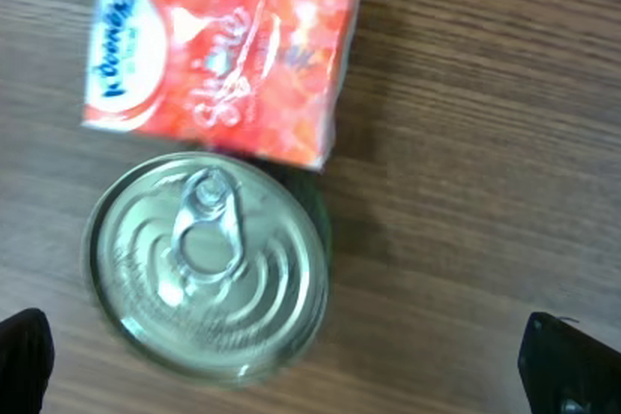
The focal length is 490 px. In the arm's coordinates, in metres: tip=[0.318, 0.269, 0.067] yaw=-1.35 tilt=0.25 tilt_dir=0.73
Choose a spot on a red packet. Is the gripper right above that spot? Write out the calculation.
Red packet: at (219, 74)
Where the gripper would land: (305, 251)
Gap right in the image ≈ -0.023 m
Gap up in the image ≈ 0.047 m
Image right, in the arm's axes = (cos(yaw), sin(yaw)) = (cos(-1.35), sin(-1.35)) = (0.219, -0.976)
Image up, in the arm's axes = (-sin(yaw), cos(yaw)) = (0.976, 0.219)
Move = gap right × image right + gap up × image up = -0.023 × (0.219, -0.976) + 0.047 × (0.976, 0.219) = (0.041, 0.033) m
Target = tip + move = (0.318, 0.269) + (0.041, 0.033) = (0.359, 0.302) m
Length of the move = √(0.041² + 0.033²) = 0.053 m
Lined up (within 0.02 m)? 0.053 ≥ 0.02, so no
